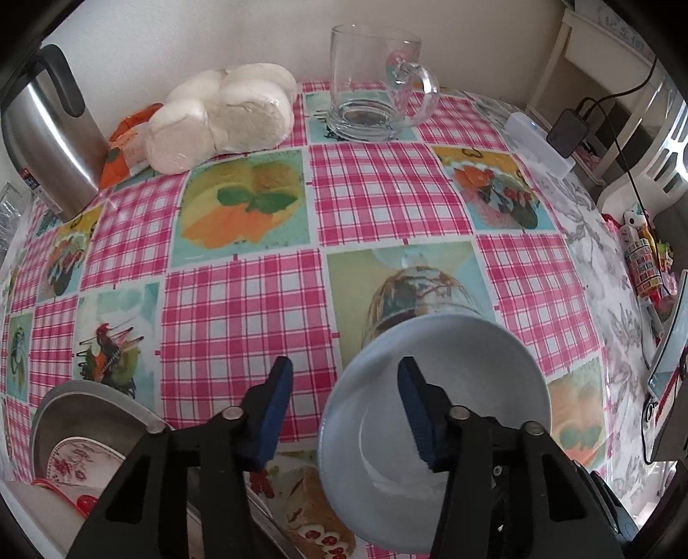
Camera-to-surface at (491, 171) range?
Looks like 22.7 centimetres.
Work out whether the surface at (425, 441) or the surface at (406, 291) is the more distant one.
The surface at (406, 291).
closest to cam between the surface at (334, 428) and the surface at (526, 340)?
The surface at (334, 428) is closer to the camera.
Compute the norm of the vector from the surface at (334, 428) to the surface at (406, 291).
10.4 centimetres or so.
Could you estimate how far the surface at (441, 200) is from the camera?
Roughly 20.2 centimetres.
Find the distance between the surface at (198, 329) and the camera.
Estimated at 15.9 centimetres.
How far from the surface at (491, 171) is the surface at (198, 329)?
Around 30.7 centimetres.
